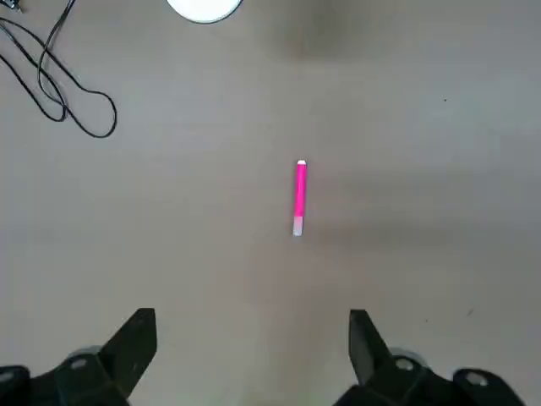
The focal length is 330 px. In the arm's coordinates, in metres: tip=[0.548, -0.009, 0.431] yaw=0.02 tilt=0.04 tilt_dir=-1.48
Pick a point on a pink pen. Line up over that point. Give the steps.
Pink pen: at (301, 165)
Where the gripper would land: (270, 196)
Error right in the image ≈ 0.053 m
Error up in the image ≈ 0.055 m
Image right, in the arm's axes = (cos(yaw), sin(yaw)) = (cos(0.02), sin(0.02)) = (1.000, 0.020)
Image up, in the arm's axes = (-sin(yaw), cos(yaw)) = (-0.020, 1.000)
Move = error right · image right + error up · image up = 0.053 · (1.000, 0.020) + 0.055 · (-0.020, 1.000) = (0.052, 0.056) m
Target = tip + move = (0.548, -0.009) + (0.052, 0.056) = (0.600, 0.047) m
Distance to move = √(0.052² + 0.056²) = 0.076 m
Already lined up (within 0.02 m)? 0.076 ≥ 0.02, so no
